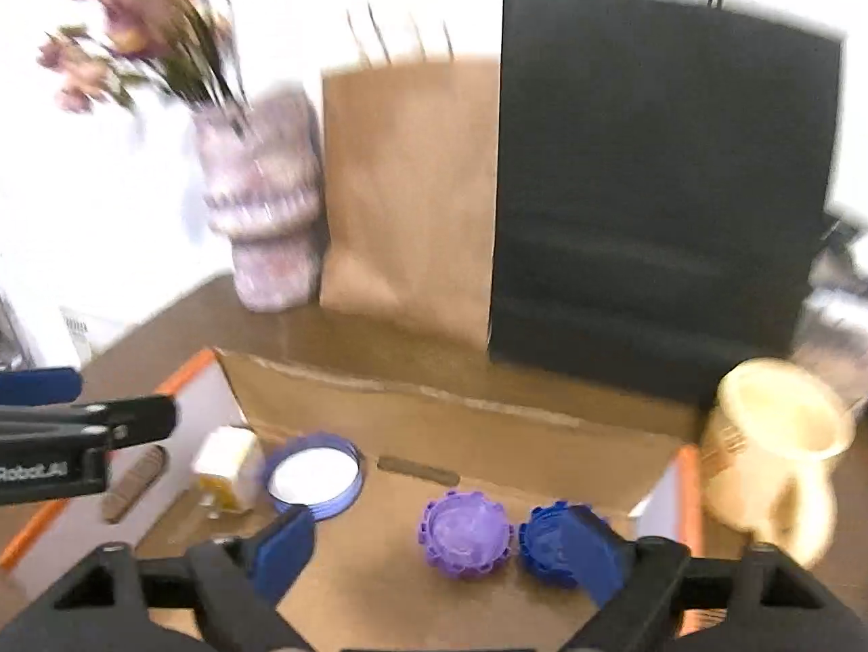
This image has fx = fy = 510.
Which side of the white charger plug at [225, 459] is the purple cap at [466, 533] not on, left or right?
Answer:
left
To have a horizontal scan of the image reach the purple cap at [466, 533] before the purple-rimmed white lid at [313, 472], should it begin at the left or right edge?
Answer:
right
